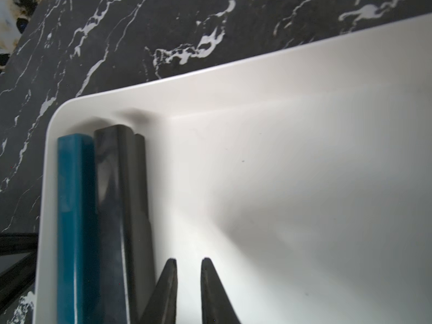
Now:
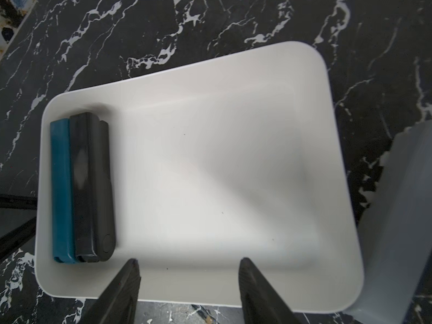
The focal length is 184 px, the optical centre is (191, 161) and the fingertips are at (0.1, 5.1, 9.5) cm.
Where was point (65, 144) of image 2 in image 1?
[73, 170]
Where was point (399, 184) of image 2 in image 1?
out of view
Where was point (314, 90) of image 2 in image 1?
out of view
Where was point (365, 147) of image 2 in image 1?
out of view
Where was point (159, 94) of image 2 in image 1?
[201, 101]
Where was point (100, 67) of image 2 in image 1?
[120, 62]
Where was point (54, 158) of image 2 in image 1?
[60, 186]
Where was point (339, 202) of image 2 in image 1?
out of view
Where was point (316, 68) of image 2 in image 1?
out of view
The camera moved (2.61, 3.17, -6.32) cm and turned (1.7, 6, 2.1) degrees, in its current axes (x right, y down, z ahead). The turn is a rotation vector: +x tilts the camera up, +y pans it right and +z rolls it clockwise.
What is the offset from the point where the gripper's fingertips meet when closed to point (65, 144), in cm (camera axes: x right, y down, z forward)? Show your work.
Match in image 1: (73, 170)
Lens distortion: small
Corrected for the turn = (73, 170) rotated by (-1.7, -6, -2.1) degrees = (44, 181)
Shift in y = 181 - 144 = 37 px
Pixels from centre = 181 - 161 = 20 px
Depth = (focal length * move down - pixels from centre * move ahead) / shift = (184 * 3.17 - 20 * (-6.32)) / 37 = (583.28 - (-126.4)) / 37 = 709.68 / 37 = 19.2 cm
Right of the camera = (x - centre x) * depth / focal length = (65 - 191) * 19.2 / 184 = -13.1 cm
Down from the camera = (y - centre y) * depth / focal length = (144 - 161) * 19.2 / 184 = -1.8 cm
From the fingertips = (right, down, depth) - fingertips = (-13.1, -1.8, 19.2) - (0.1, 5.1, 9.5) = (-13.2, -6.9, 9.7) cm
Between the fingers? no
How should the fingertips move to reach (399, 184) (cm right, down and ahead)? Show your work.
Match in image 1: out of view, so can't triangulate
Depth by eye ≈ 13.2 cm
Right of the camera ≈ 15.0 cm
Down from the camera ≈ 1.5 cm
From the fingertips = (right, down, depth) - fingertips = (15.0, 1.5, 13.2) - (0.1, 5.1, 9.5) = (14.9, -3.6, 3.7) cm
Between the fingers? no
